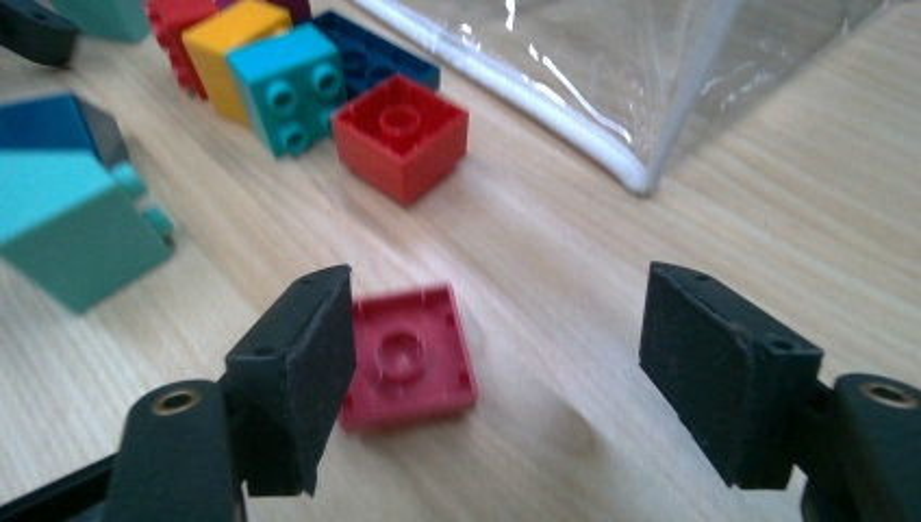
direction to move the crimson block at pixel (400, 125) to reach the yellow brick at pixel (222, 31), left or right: left
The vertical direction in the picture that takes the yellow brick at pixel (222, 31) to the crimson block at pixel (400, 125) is down.
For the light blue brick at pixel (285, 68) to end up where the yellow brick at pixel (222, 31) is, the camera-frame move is 0.025 meters to the left, 0.017 meters up and 0.010 meters forward.
